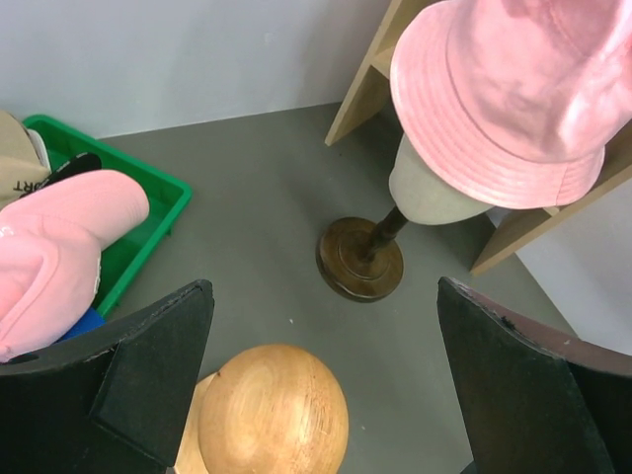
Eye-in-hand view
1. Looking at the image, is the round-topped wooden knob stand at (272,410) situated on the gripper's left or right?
Left
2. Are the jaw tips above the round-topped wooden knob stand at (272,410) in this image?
Yes
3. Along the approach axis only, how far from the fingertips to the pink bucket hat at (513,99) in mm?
188 mm
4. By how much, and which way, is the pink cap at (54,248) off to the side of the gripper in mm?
Left: 254 mm
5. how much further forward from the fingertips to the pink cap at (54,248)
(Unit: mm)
141 mm
